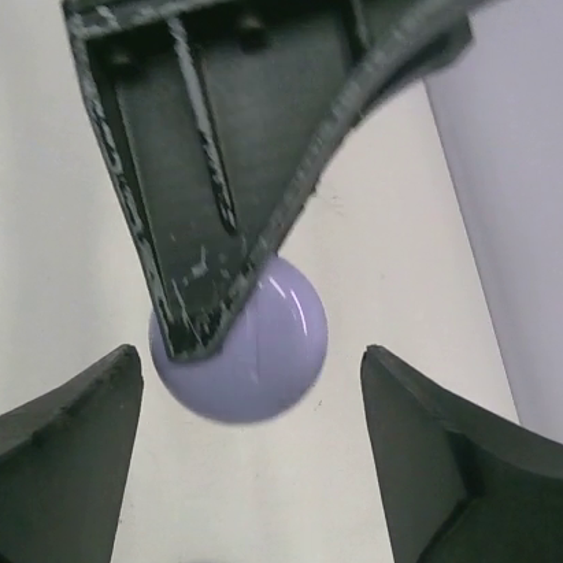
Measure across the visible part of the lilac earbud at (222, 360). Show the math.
Real span ≈ 4.6 cm
Edge pixels: (167, 387), (325, 313)
Apparent span = √((325 − 167)² + (387 − 313)²) = 174 px
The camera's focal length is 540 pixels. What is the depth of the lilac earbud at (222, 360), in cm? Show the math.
Distance = focal length × real span ÷ apparent span = 540 × 4.6 ÷ 174 = 14.3 cm
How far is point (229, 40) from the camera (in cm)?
12.3
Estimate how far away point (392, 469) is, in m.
0.122
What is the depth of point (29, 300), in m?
0.365
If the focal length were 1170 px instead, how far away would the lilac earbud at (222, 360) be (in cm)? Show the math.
Distance = focal length × real span ÷ apparent span = 1170 × 4.6 ÷ 174 = 30.9 cm
